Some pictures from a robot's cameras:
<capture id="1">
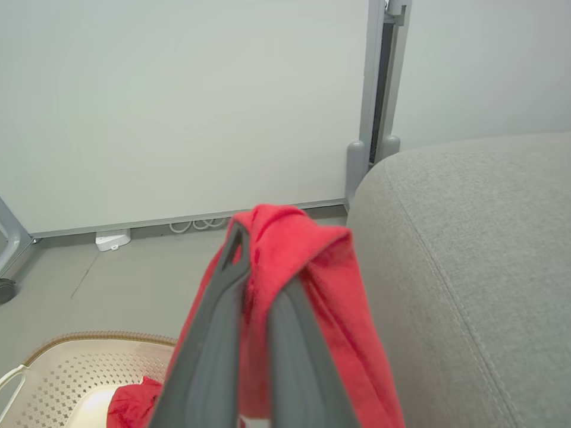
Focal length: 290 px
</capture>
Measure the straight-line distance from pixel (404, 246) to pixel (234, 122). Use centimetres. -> 45.6
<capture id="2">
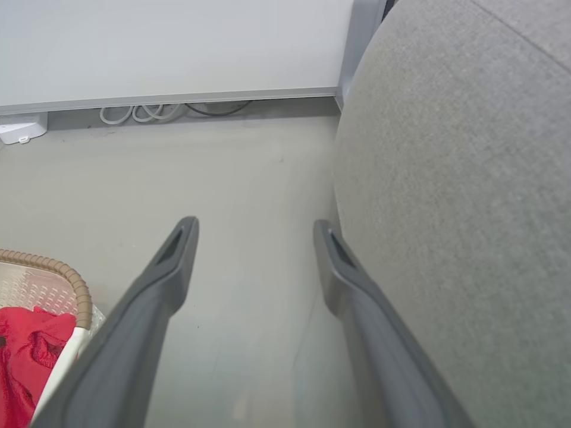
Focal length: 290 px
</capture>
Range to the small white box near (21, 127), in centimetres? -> 54.9
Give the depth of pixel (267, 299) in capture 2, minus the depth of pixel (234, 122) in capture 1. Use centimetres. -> -23.1
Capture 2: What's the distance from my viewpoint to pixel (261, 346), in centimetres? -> 35.8
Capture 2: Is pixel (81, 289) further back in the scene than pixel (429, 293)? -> yes
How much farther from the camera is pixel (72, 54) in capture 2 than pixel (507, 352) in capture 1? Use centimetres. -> 25.6
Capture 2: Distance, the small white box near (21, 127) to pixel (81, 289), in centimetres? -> 55.7
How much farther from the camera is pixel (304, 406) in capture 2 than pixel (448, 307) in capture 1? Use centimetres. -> 8.0
